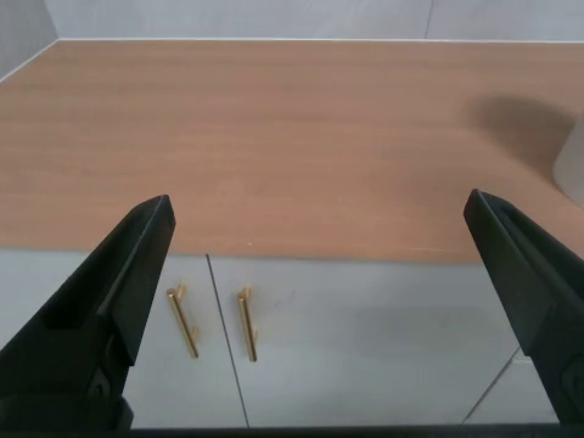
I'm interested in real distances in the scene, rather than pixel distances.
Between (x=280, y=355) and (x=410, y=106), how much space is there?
43.2cm

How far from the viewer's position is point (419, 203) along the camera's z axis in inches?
17.43

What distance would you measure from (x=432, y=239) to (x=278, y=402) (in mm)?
496

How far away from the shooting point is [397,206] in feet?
1.44

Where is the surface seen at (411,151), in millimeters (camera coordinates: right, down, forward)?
(158, -89, 523)

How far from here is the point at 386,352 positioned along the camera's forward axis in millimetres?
569

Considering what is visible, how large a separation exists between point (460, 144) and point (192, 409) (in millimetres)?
686

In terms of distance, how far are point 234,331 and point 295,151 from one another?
25.6 cm

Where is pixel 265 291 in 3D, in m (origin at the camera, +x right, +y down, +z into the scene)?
(-0.030, 0.084, 0.463)

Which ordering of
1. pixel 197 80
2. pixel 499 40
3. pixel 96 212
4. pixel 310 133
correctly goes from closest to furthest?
pixel 96 212, pixel 310 133, pixel 197 80, pixel 499 40

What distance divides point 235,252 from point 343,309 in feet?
0.55

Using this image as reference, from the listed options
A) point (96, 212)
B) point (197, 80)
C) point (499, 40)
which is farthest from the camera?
point (499, 40)

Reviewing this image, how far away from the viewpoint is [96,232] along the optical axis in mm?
407

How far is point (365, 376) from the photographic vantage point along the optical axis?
0.63 m

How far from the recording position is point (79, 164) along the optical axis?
0.50 metres

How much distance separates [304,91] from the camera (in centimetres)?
65.8

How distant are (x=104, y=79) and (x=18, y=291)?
1.297 feet

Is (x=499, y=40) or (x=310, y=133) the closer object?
(x=310, y=133)

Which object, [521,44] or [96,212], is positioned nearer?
[96,212]

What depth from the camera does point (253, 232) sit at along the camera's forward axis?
1.330 ft

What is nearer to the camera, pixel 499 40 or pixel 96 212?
pixel 96 212

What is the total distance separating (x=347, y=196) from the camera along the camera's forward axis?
451 mm

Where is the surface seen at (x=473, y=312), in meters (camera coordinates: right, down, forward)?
(0.224, 0.115, 0.485)
